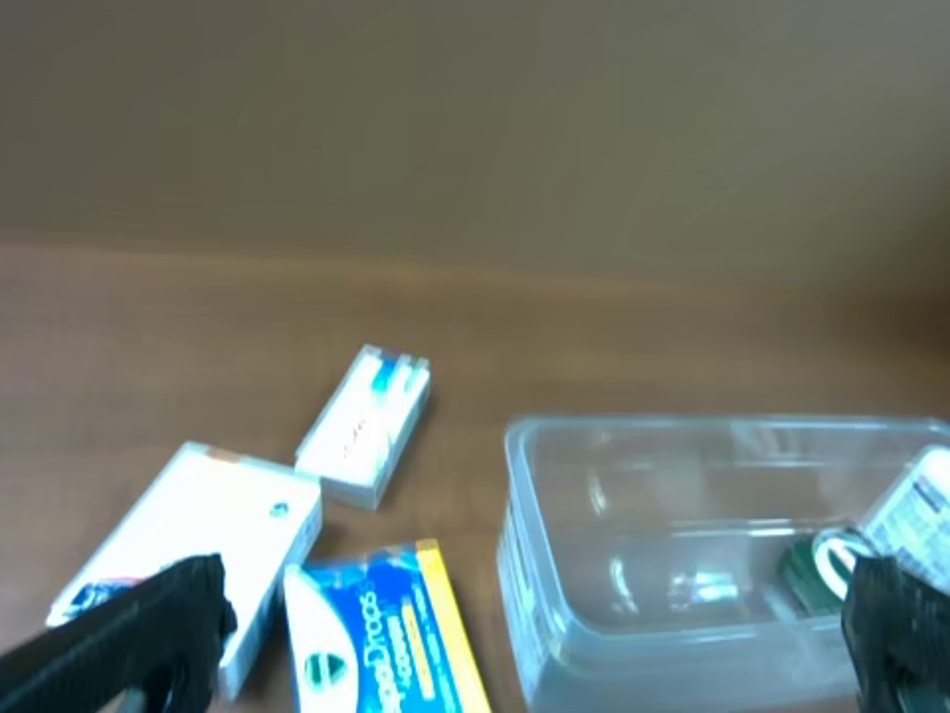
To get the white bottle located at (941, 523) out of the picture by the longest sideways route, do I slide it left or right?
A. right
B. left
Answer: B. left
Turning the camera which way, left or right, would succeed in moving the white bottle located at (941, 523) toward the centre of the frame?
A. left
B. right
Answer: B. right
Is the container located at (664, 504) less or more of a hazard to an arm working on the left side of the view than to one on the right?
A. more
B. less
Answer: B. less
